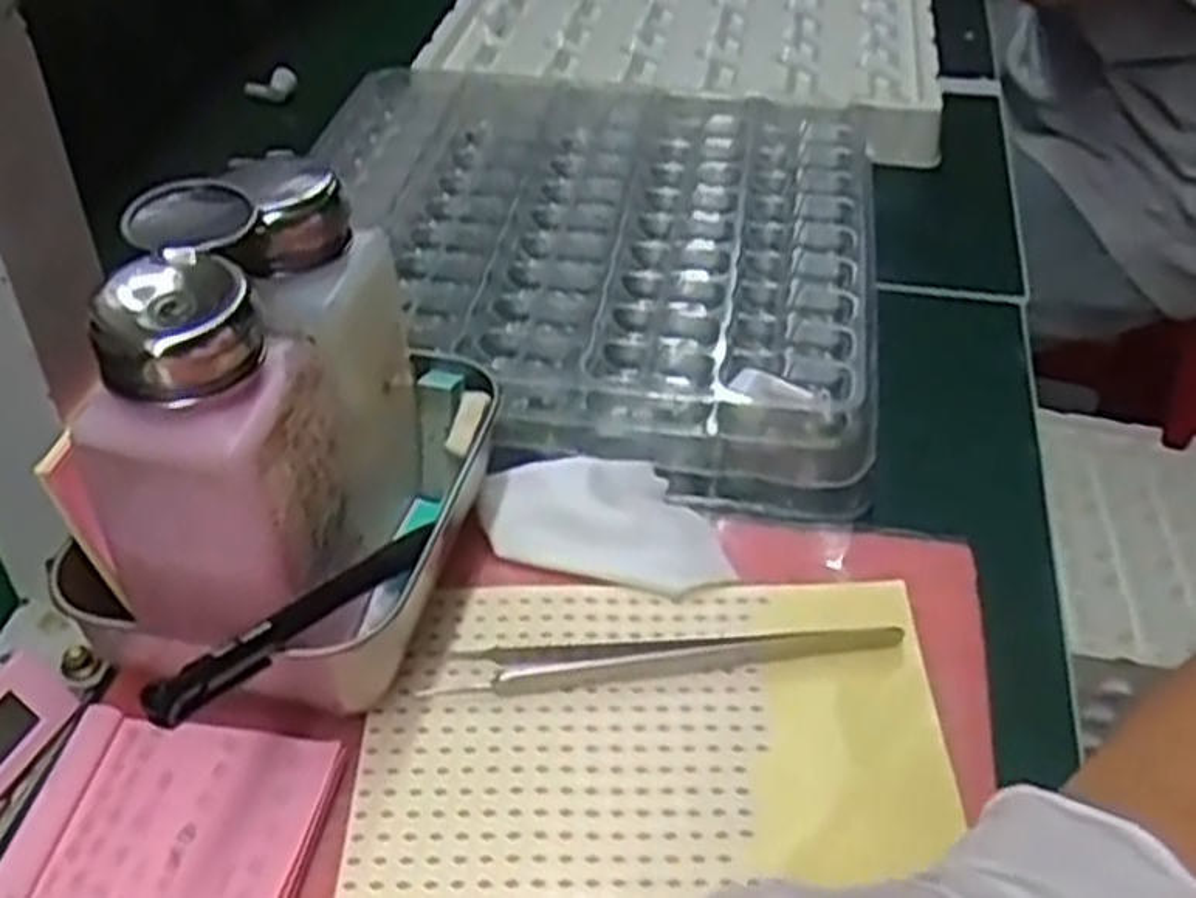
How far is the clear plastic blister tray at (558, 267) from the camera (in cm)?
52.1
